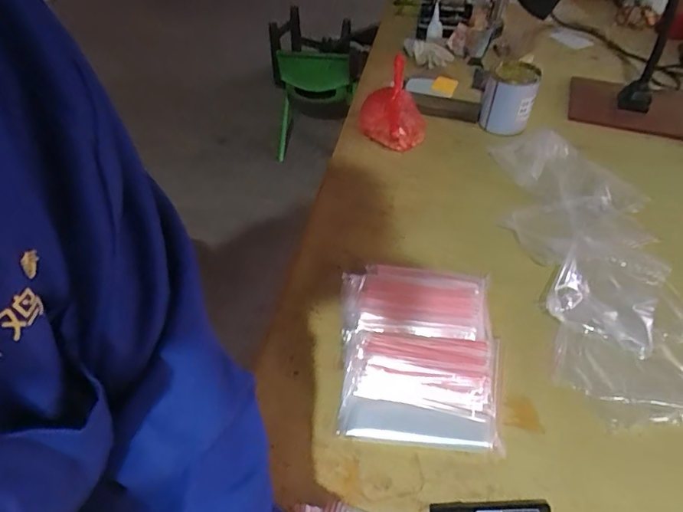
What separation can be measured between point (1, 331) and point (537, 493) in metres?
0.57

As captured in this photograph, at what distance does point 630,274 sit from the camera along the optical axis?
2.476ft

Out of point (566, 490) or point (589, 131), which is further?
point (589, 131)

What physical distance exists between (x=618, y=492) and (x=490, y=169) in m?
0.58

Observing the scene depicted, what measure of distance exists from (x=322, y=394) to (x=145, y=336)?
39.6cm

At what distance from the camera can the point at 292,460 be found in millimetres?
585

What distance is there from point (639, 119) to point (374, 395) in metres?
0.88

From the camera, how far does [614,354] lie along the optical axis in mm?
653

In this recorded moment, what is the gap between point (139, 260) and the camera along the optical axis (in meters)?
0.28

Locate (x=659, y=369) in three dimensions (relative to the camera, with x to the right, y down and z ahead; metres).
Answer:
(0.430, 0.154, 0.645)

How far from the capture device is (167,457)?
303 mm

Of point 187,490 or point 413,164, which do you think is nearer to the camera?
point 187,490

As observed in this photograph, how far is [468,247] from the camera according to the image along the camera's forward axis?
2.608 feet

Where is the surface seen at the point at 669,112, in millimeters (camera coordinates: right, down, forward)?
(710, -311, 1034)

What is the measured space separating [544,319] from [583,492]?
23.8 cm

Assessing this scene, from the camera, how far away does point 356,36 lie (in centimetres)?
220.2

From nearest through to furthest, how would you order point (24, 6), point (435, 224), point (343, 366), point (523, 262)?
point (24, 6) < point (343, 366) < point (523, 262) < point (435, 224)

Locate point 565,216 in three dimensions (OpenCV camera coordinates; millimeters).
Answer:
(394, -69, 841)

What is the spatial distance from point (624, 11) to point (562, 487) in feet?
4.44

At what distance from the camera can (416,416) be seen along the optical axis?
608mm

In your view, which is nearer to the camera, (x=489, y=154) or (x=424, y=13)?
(x=489, y=154)

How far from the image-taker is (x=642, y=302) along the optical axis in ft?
2.36

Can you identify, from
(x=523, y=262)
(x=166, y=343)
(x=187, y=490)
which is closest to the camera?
(x=166, y=343)
